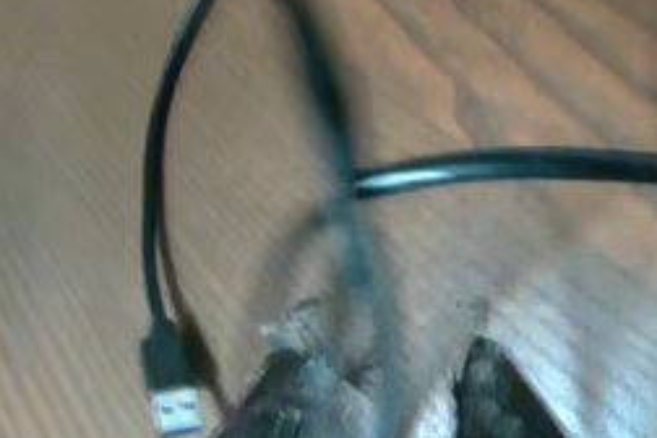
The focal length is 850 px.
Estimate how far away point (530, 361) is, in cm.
18.9
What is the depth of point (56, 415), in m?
0.285
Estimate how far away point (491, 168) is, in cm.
20.6
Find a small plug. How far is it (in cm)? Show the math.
Pixel: (168, 371)
Opposite edges: (158, 325), (183, 434)
Span in pixels = sqrt((183 - 158)**2 + (434 - 325)**2) = 112 px
Actual span ~ 3.3 cm
Depth = focal length * actual span / span in pixels = 850 * 3.3 / 112 = 25.0 cm
